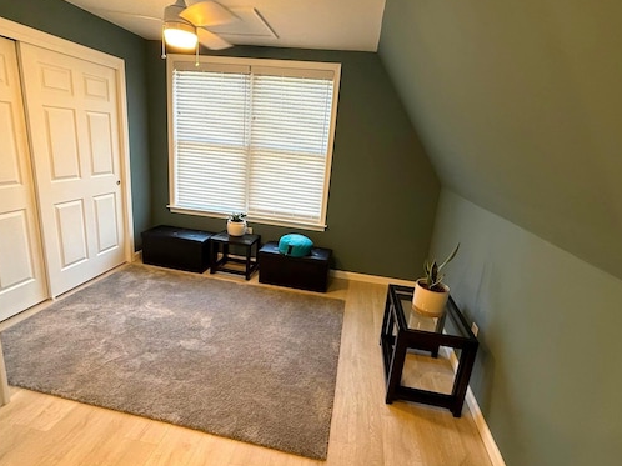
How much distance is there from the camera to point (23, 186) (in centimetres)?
250

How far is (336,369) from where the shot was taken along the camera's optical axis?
230 centimetres

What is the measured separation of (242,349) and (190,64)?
294 centimetres

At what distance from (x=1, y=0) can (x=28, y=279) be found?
6.40ft

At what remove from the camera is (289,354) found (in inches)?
94.8

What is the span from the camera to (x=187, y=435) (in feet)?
5.65

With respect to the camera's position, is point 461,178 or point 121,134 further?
point 121,134

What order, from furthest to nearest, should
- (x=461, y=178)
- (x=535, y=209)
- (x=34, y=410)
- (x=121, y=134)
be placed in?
(x=121, y=134) → (x=461, y=178) → (x=34, y=410) → (x=535, y=209)

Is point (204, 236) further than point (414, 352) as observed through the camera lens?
Yes

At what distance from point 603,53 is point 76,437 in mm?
2394

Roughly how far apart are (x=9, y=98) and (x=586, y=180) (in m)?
3.29

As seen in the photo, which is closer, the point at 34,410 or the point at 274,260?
the point at 34,410

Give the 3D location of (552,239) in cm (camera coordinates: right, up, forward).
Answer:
(103, -2, 144)

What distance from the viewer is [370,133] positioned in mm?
3372

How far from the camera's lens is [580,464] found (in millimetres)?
1149

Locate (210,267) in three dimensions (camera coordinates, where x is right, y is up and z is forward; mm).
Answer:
(-1093, -374, 3665)

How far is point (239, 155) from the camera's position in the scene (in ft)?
12.2

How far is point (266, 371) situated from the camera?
2209mm

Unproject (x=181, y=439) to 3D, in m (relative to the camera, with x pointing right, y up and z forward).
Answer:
(-0.64, -1.02, 1.70)

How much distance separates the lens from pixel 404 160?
338 centimetres

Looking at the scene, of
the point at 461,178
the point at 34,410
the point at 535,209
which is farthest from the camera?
the point at 461,178

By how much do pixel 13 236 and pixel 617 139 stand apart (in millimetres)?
3372

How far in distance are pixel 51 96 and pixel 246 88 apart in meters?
1.68
